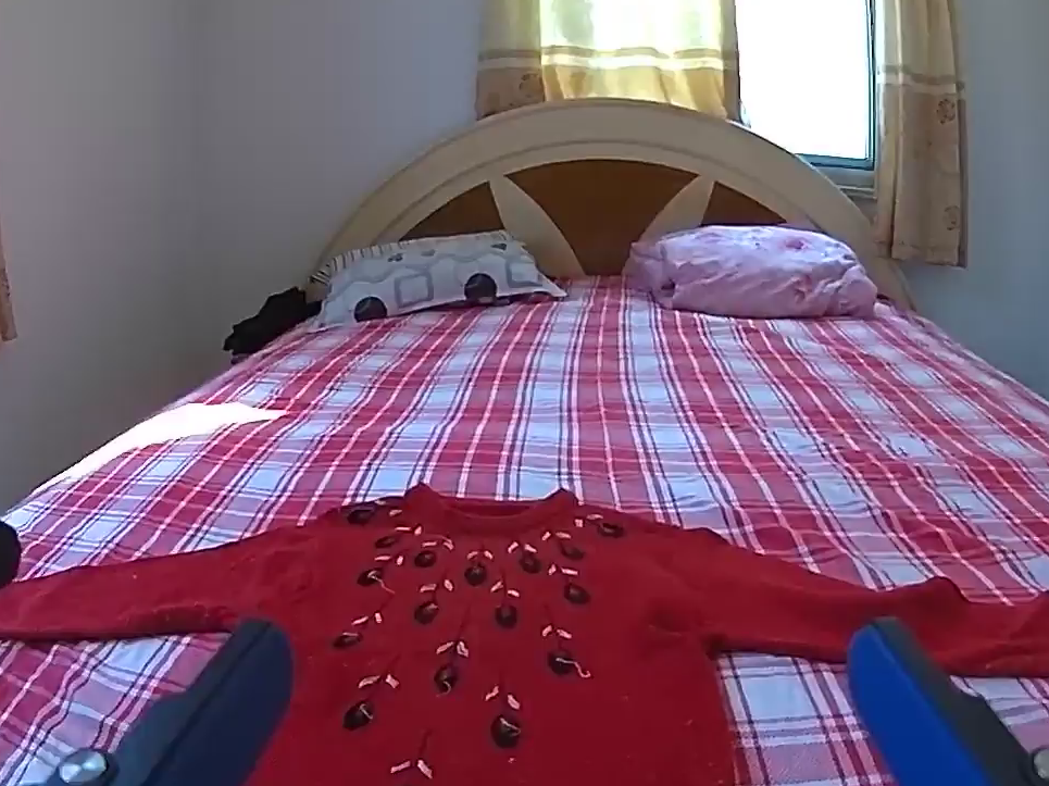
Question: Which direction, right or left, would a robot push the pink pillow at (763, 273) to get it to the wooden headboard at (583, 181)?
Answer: Left

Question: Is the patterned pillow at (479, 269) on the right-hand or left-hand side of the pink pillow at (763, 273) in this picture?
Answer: Left

